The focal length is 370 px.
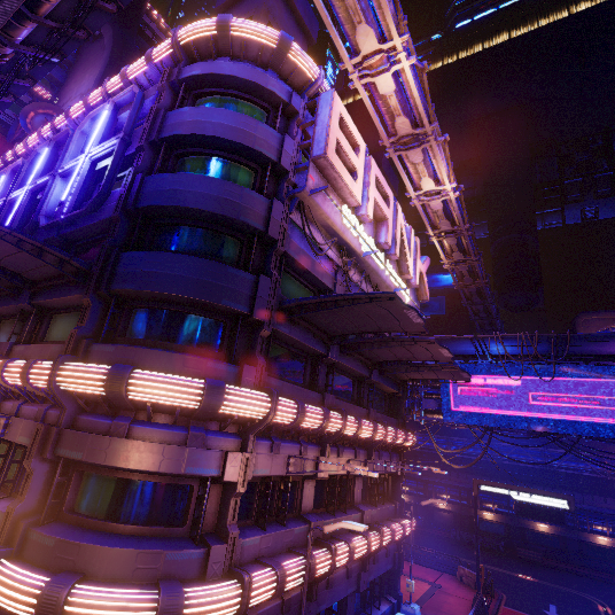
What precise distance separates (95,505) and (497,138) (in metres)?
85.4

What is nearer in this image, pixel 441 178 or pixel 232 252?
pixel 232 252

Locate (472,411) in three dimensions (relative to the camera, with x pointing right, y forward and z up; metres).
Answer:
(11.73, 27.27, -7.37)

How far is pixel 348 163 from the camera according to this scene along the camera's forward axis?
1549 cm

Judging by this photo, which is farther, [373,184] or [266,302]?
[373,184]

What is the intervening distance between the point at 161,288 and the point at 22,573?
23.9ft

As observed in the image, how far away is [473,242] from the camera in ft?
105

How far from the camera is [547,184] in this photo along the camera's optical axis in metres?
73.4

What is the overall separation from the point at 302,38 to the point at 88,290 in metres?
18.0

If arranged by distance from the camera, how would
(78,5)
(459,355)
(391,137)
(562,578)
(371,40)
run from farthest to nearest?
(562,578) → (459,355) → (391,137) → (371,40) → (78,5)

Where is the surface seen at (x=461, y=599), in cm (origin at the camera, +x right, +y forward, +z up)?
(981, 2480, -1864)

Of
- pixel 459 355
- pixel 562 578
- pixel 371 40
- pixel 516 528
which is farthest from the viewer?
pixel 516 528

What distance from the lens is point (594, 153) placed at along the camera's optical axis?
237 feet

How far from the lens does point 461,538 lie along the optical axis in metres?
41.5

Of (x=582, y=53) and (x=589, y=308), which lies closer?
(x=582, y=53)

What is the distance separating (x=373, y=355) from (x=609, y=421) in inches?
644

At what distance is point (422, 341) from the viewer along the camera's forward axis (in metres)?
15.3

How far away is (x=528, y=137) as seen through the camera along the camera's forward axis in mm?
70588

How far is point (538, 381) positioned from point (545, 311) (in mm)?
54612

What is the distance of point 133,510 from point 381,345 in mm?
11422

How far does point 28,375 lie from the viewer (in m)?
10.6

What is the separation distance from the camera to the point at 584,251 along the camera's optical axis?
75461mm

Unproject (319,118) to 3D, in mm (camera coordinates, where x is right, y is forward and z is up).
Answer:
(445, 14131, 7417)
